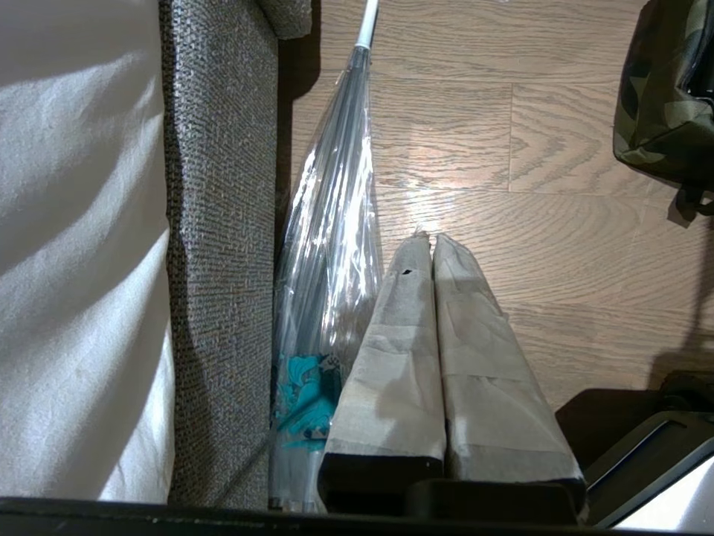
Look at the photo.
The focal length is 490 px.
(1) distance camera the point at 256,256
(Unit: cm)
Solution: about 41.2 cm
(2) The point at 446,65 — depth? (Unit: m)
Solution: about 0.585 m
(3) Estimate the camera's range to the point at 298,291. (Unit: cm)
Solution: about 53.1 cm
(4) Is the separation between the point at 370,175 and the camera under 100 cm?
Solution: yes
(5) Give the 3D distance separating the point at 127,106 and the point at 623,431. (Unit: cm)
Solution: about 62.0 cm
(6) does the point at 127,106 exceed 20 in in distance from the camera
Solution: no
